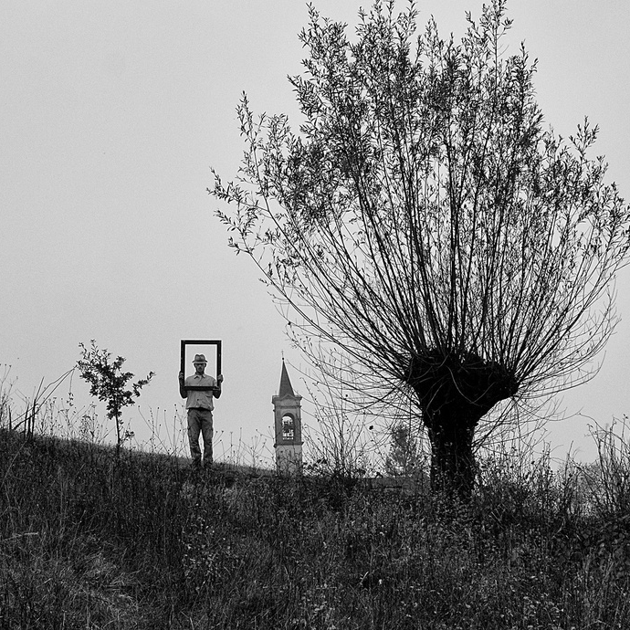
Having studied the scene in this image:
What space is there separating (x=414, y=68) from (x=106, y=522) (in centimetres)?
796

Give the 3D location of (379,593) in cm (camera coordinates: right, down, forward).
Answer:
(57, 246, 724)

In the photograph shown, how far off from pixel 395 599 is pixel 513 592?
3.39 ft

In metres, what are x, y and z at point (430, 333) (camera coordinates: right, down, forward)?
(1.65, 0.27, 11.67)

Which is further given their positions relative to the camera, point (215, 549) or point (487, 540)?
point (487, 540)

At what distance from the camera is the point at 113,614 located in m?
6.07

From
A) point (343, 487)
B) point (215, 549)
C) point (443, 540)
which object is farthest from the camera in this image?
point (343, 487)

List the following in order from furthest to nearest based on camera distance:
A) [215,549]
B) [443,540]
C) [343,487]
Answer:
1. [343,487]
2. [443,540]
3. [215,549]

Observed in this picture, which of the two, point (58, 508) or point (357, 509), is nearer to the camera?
point (58, 508)

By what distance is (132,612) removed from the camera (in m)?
6.32

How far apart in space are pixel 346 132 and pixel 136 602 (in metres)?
7.77

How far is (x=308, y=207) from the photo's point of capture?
1218 cm

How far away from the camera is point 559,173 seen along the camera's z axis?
12.0 metres

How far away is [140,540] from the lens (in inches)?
310

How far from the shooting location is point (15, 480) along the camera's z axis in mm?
8861

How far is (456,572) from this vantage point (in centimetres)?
784

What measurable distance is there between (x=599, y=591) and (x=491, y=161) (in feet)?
21.5

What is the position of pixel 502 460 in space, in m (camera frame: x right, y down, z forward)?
(2.73, 2.11, 11.89)

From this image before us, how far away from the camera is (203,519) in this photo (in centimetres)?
868

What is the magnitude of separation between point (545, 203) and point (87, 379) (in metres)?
13.5

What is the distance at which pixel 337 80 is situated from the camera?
12.4 m

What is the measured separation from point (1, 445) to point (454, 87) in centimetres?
812

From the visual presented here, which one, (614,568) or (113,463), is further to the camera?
(113,463)
